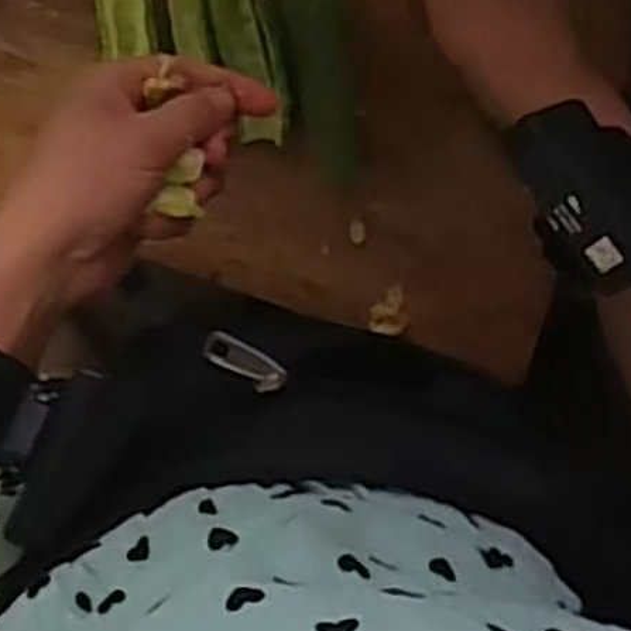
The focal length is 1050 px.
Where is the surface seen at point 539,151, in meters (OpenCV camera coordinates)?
(0.083, -0.061, 0.388)

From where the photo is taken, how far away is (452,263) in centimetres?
60.1

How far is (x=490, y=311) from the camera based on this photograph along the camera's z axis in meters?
0.607

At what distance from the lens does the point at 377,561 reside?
355mm

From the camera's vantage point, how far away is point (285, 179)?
567mm

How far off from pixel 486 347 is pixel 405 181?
4.16 inches

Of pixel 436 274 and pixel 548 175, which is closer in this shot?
pixel 548 175

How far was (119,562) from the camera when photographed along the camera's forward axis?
0.373 metres

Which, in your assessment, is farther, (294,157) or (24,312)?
(294,157)

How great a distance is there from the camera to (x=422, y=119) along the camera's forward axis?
0.590m

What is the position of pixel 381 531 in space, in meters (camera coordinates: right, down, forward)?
(0.023, 0.075, 0.375)

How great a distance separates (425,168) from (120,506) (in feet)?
0.924

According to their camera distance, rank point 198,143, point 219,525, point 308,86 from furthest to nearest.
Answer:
1. point 308,86
2. point 198,143
3. point 219,525

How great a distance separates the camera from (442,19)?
1.503 ft

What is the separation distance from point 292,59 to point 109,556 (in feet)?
0.943

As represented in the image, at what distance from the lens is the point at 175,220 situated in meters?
0.431

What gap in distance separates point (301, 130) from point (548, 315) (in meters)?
0.179

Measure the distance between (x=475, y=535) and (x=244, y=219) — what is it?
236 mm

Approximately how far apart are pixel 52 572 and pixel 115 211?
133mm

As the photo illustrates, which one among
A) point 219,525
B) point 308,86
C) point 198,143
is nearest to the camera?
point 219,525

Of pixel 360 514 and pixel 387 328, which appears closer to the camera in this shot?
pixel 360 514

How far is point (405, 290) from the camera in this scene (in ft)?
1.957

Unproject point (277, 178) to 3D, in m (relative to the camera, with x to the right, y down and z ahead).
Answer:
(-0.021, -0.075, 0.567)
